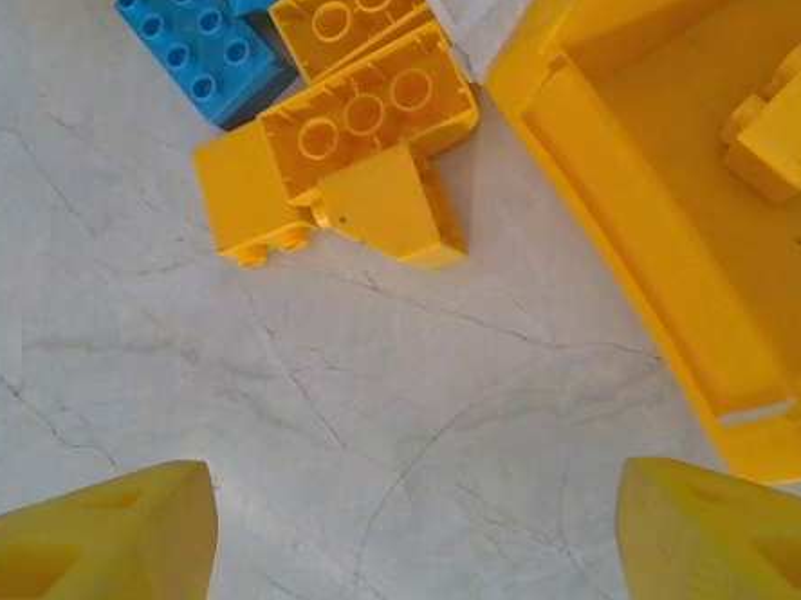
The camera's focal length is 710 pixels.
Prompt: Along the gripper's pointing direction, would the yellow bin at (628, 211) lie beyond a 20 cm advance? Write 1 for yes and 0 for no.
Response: 0

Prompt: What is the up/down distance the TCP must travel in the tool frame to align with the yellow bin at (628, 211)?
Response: Up: 0.2 cm.

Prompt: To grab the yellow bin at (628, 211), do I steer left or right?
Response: Right.

